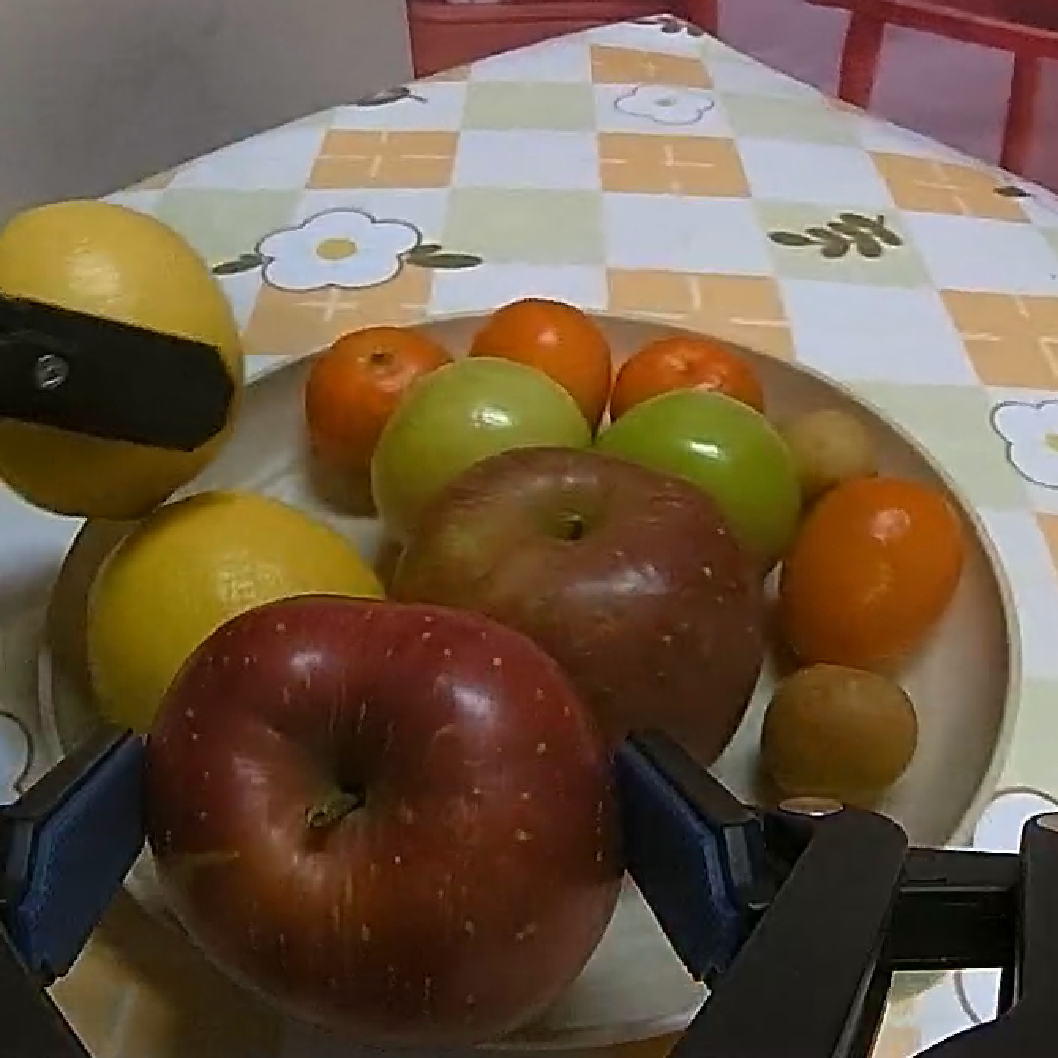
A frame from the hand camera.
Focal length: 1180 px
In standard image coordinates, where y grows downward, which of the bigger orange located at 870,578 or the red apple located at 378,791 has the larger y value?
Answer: the red apple
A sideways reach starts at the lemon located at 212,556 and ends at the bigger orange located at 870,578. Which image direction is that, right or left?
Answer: right
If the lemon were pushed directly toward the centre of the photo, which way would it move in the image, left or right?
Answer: right
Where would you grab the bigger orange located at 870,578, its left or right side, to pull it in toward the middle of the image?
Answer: left
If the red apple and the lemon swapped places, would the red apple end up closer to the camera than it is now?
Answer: no
